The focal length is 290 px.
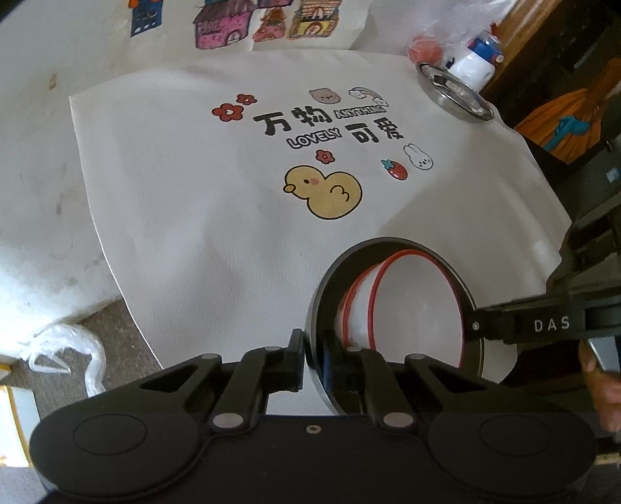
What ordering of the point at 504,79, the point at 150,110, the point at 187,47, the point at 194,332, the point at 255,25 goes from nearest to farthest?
the point at 194,332 → the point at 150,110 → the point at 187,47 → the point at 255,25 → the point at 504,79

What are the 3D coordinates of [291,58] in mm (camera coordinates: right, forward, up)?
(-31, 331, 295)

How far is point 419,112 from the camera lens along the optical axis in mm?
369

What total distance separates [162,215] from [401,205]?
214mm

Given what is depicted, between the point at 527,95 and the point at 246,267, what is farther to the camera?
the point at 527,95

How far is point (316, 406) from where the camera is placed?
0.564 feet

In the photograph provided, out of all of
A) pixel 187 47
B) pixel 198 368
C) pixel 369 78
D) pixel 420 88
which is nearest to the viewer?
pixel 198 368

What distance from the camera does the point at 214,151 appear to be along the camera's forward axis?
0.749ft

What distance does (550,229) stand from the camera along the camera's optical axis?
382 mm

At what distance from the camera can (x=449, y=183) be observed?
0.315 meters

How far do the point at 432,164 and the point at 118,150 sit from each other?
34.2 centimetres

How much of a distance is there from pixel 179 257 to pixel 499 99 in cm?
86.8

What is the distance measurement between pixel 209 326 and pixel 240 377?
102 millimetres

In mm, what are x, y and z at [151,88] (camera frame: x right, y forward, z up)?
(-176, 234, 195)

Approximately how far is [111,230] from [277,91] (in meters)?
0.236

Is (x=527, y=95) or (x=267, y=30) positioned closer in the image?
(x=267, y=30)

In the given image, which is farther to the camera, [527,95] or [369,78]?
[527,95]

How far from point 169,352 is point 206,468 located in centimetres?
12.9

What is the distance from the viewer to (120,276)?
164 millimetres

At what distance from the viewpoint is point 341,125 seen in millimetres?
294

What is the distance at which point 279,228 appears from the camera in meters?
0.218

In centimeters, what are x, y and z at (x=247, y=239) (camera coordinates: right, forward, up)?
(-4.7, 20.5, 2.0)

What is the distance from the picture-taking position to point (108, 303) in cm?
67.6
